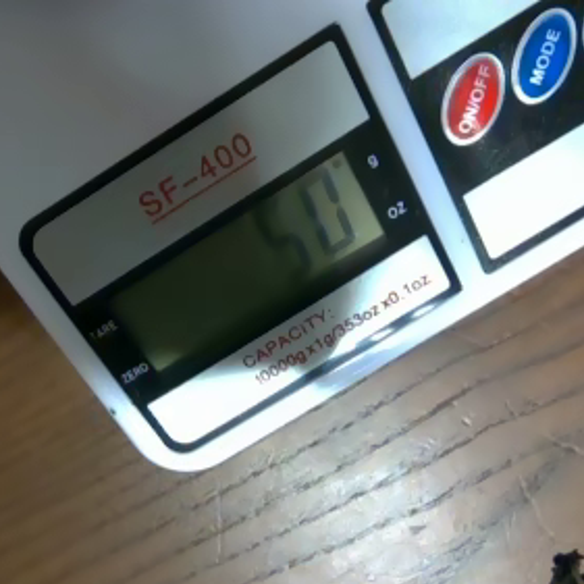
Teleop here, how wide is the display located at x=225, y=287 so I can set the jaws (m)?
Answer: Side to side, the width of the display located at x=225, y=287 is about 0.020 m.
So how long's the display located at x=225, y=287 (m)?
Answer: Based on the photo, the length of the display located at x=225, y=287 is estimated at 0.052 m.
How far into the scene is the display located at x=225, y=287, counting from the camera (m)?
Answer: The range from the camera to the display located at x=225, y=287 is 0.131 m.
